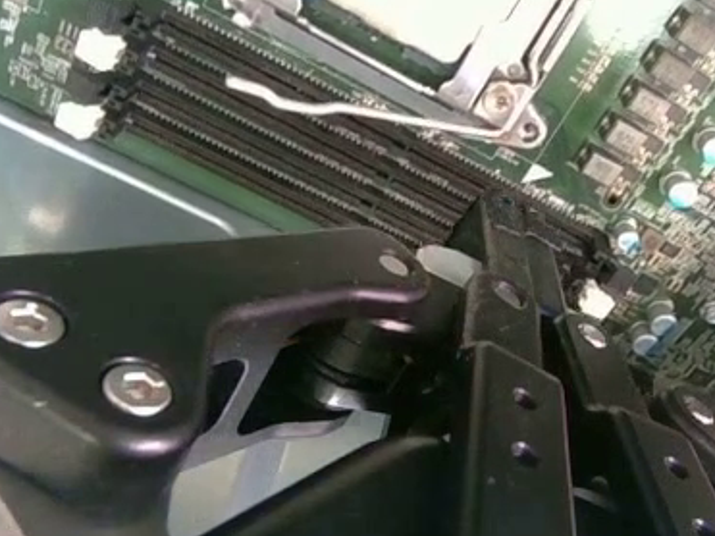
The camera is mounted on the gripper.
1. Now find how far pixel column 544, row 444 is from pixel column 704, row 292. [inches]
Around 7 inches.
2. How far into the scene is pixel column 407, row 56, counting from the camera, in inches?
Maybe 8 inches.
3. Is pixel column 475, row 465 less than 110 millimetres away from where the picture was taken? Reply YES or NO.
YES
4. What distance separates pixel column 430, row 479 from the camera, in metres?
The camera is 0.08 metres from pixel column 430, row 479.
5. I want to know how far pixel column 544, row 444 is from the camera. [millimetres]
Approximately 83 millimetres.
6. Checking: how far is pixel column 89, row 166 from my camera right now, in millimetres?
Pixel column 89, row 166 sits about 221 millimetres away.
